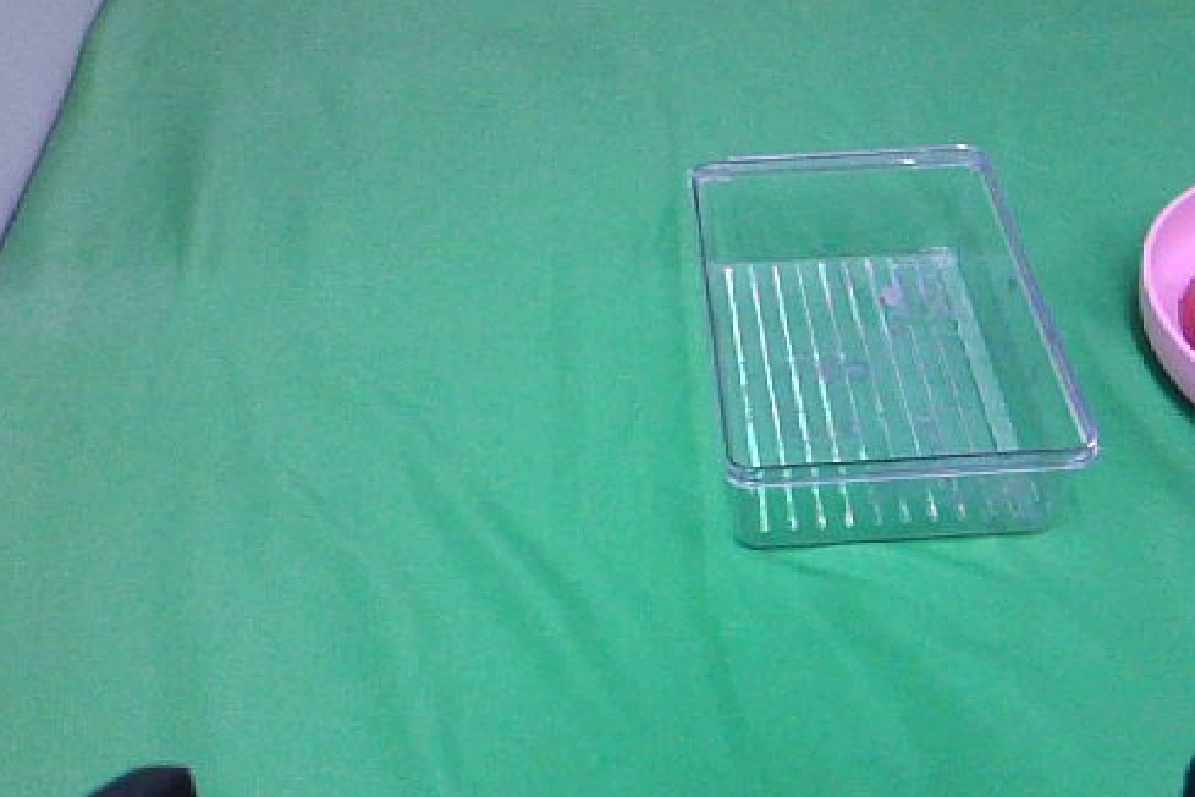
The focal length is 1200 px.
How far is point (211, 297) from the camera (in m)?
0.553
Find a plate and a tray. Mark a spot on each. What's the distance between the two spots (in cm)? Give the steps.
Plate: at (1174, 338), depth ~ 49.2 cm
Tray: at (890, 495), depth ~ 45.9 cm
Gap across the image ~ 13.6 cm
Depth gap = 49.2 - 45.9 = 3.3 cm
Straight-line distance = sqrt(gap across the image**2 + depth gap**2) = sqrt(13.6**2 + 3.3**2) = 14.0 cm
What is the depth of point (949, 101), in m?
0.653
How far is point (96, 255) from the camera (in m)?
0.572
